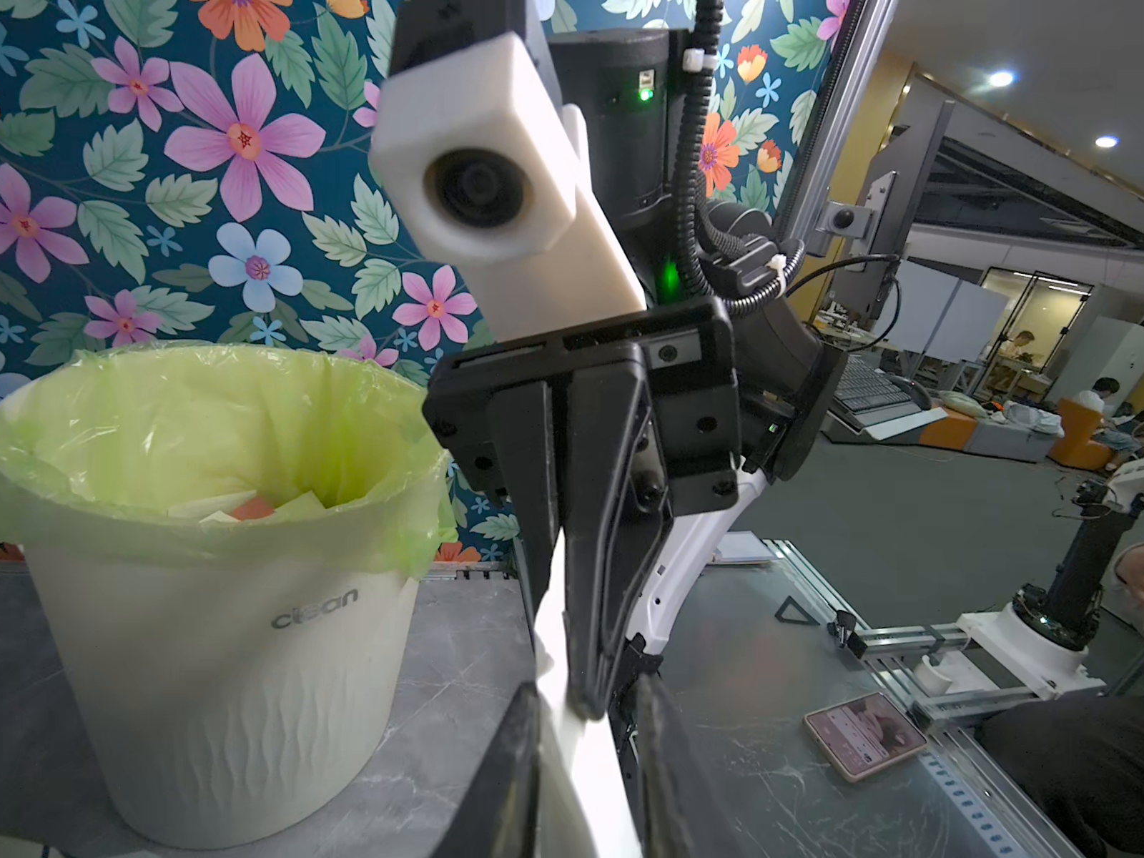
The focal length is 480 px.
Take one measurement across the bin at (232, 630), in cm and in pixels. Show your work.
True size ≈ 37.5 cm
Edge pixels: (129, 350), (363, 764)
Apparent size = √((363 - 129)² + (764 - 350)²) = 476 px
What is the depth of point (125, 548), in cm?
23.9
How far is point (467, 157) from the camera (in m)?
0.109
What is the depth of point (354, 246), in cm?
54.9
